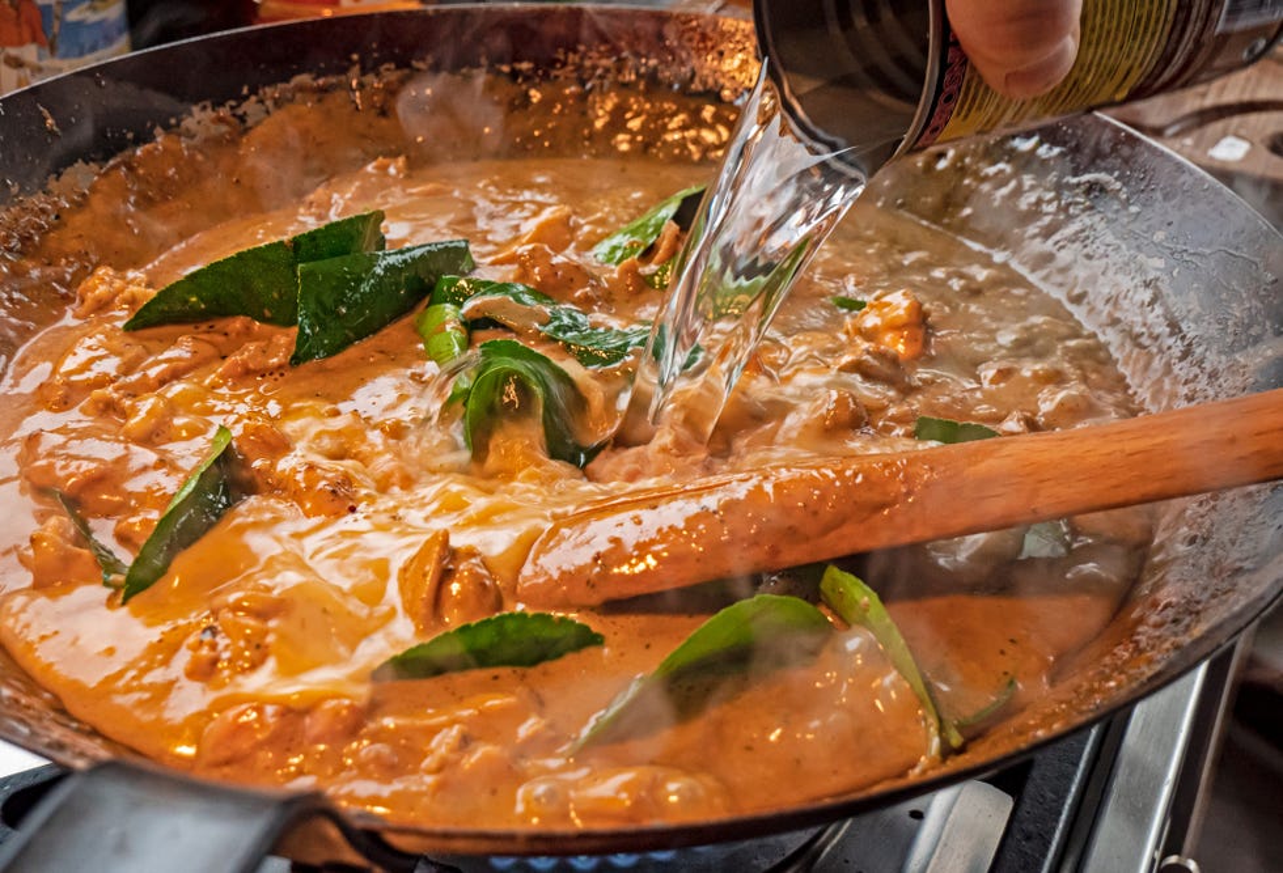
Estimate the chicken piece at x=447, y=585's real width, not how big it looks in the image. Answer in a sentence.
Side to side, the width of the chicken piece at x=447, y=585 is about 0.024 meters.

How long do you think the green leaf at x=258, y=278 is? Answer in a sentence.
The span of the green leaf at x=258, y=278 along its longest direction is 0.078 meters.

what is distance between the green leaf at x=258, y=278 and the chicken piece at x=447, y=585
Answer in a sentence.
A string stretched from the green leaf at x=258, y=278 to the chicken piece at x=447, y=585 would measure 0.151 meters.

